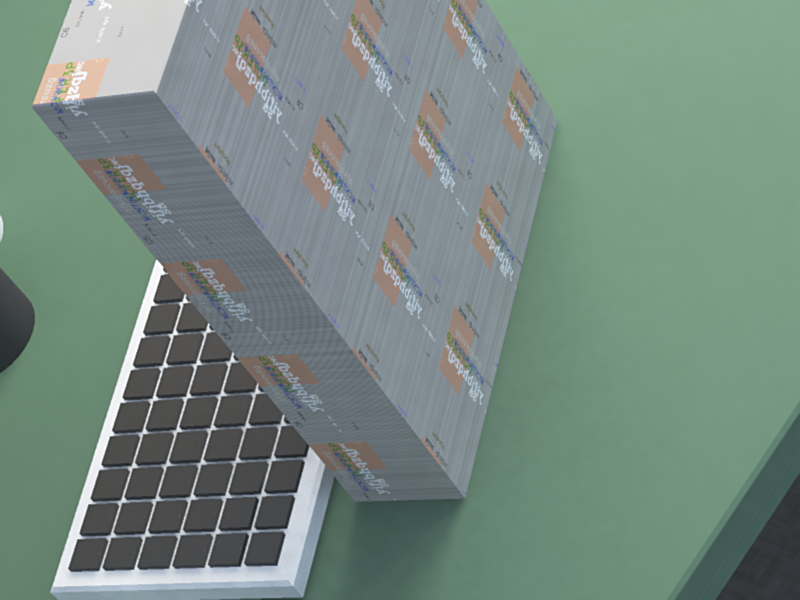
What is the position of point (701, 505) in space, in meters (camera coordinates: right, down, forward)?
(0.128, 0.087, 1.142)

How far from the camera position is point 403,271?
115.7 cm

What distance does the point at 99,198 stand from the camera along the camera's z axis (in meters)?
1.420

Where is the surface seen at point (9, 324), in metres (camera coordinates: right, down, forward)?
(-0.198, 0.012, 1.365)

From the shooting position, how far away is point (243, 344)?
1.129 meters

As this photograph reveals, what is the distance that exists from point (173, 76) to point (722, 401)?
307 millimetres

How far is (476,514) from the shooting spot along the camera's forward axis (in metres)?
1.190

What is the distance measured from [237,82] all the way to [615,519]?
0.262 metres

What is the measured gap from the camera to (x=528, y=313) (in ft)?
4.088

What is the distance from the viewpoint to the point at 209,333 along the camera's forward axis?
4.272 ft

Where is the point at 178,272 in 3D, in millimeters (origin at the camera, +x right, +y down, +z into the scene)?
(-90, -11, 1093)

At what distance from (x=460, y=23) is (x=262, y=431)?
0.209m

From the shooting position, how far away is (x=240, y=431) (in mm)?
1256

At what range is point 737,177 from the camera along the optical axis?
48.84 inches

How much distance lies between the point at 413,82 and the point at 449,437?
157 millimetres

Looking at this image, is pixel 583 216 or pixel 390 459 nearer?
pixel 390 459

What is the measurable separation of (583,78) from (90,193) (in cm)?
28.0

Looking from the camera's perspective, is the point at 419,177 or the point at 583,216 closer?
the point at 419,177

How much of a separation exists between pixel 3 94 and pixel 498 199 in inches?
14.94

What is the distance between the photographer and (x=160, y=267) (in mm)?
1348
